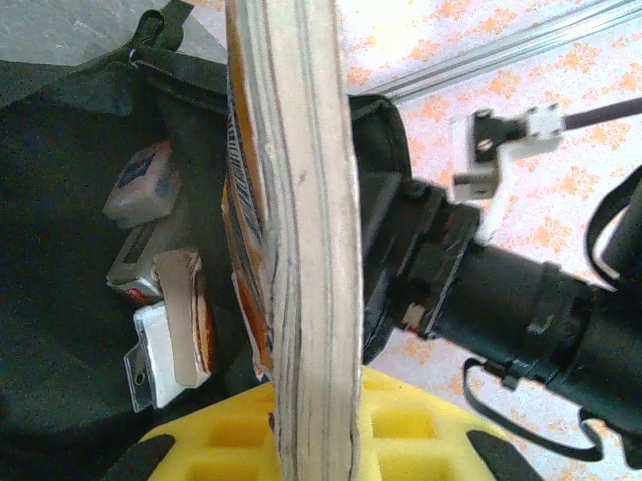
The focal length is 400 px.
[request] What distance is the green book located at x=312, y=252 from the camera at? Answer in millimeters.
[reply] 46 mm, roughly.
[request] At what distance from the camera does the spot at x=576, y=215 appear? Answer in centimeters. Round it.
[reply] Approximately 62 cm.
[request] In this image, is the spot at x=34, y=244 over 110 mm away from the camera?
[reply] yes
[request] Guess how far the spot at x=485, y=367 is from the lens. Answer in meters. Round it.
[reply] About 0.19 m.
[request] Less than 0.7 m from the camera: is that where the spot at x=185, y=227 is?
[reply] yes
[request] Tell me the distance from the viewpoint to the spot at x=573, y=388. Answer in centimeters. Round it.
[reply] Approximately 17 cm.
